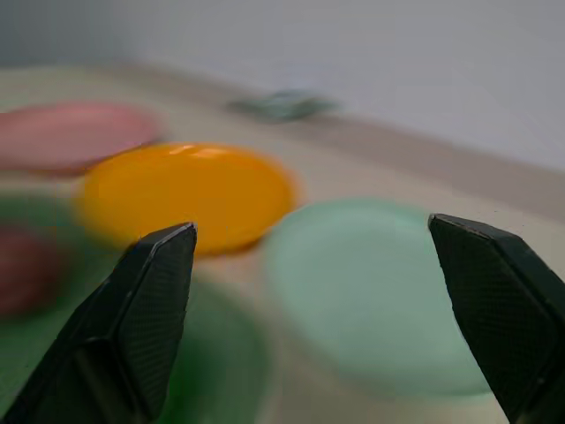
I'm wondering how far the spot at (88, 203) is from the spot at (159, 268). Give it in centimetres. 26 centimetres
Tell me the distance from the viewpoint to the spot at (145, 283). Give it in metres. 0.07 metres
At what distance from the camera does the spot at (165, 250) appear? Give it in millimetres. 76 millimetres
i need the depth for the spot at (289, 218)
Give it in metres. 0.29 metres
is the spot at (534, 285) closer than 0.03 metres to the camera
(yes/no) No
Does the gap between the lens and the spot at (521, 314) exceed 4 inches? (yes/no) No
